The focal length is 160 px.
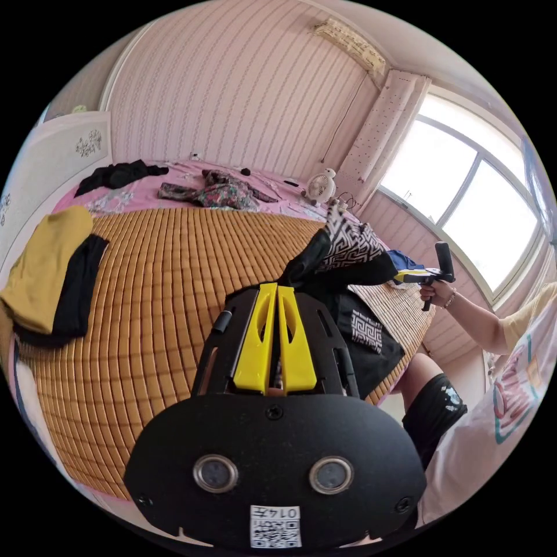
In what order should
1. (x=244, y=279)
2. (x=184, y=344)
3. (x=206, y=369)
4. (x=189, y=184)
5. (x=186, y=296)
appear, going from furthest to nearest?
(x=189, y=184), (x=244, y=279), (x=186, y=296), (x=184, y=344), (x=206, y=369)

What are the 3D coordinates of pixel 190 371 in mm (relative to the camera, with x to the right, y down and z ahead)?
(-157, 150, 231)

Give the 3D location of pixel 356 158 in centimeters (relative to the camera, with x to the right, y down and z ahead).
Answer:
(90.8, -152.4, 152.1)

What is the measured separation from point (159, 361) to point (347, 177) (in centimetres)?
230.0

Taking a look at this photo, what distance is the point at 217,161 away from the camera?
1.288 metres

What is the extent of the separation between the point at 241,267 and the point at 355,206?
181.1 centimetres

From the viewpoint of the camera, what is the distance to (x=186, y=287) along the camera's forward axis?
1.107 feet

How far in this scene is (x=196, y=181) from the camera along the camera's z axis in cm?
80.7

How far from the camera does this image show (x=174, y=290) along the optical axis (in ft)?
1.053

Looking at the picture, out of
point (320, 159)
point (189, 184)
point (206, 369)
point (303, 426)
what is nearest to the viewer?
point (303, 426)

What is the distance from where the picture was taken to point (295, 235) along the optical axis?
696 millimetres

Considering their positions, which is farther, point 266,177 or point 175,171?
point 266,177

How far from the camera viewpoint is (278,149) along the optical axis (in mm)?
1443

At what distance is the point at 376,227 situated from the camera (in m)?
1.679

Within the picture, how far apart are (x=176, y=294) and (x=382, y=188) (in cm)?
228.7

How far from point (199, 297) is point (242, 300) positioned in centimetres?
28.3

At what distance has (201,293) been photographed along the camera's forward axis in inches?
13.52

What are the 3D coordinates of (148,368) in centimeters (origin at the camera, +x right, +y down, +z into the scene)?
(-22.8, 14.6, 20.0)

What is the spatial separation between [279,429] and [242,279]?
401mm

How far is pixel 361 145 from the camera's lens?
1.428m

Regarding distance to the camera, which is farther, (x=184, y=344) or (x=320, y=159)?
(x=320, y=159)

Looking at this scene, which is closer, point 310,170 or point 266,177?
point 266,177

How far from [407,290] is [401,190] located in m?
1.474
